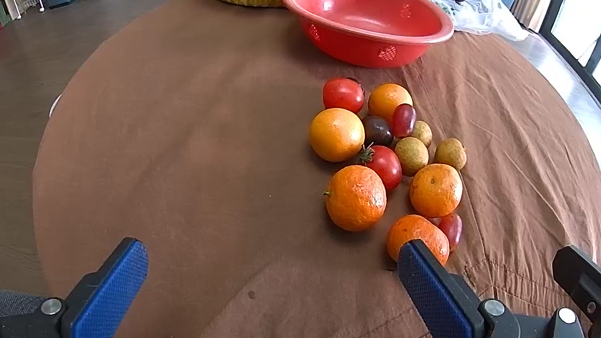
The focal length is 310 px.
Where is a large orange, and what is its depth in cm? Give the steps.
Position in the image: (356, 191)
Endpoints: (351, 165), (359, 230)
Apparent size = sqrt((359 - 351)^2 + (230 - 165)^2) = 65 px
Actual size ≈ 3.8 cm
Depth = focal length * actual size / apparent size = 310 * 3.8 / 65 = 18.1 cm
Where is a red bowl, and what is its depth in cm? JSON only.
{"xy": [370, 22], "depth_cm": 36.9}
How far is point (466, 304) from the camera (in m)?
0.065
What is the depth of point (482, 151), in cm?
23.3
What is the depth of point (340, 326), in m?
0.146
